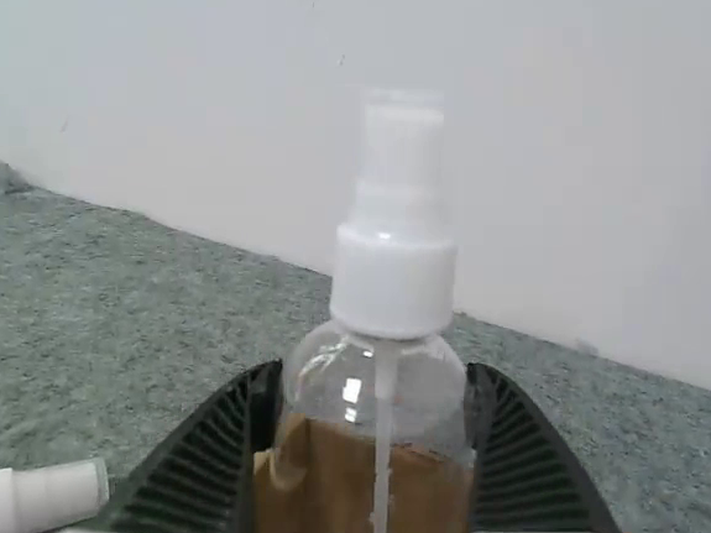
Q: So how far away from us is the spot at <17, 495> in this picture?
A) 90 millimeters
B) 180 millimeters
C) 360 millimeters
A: B
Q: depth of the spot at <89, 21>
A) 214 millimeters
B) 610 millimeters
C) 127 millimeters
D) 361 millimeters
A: D
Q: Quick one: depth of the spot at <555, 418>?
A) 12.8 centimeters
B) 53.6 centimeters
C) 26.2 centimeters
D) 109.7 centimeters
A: C
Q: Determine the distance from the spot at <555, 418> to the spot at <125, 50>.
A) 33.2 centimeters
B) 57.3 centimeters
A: A
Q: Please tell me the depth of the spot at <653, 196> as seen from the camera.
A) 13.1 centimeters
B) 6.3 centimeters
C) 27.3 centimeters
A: C
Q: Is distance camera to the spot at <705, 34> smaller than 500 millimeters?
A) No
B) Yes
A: B
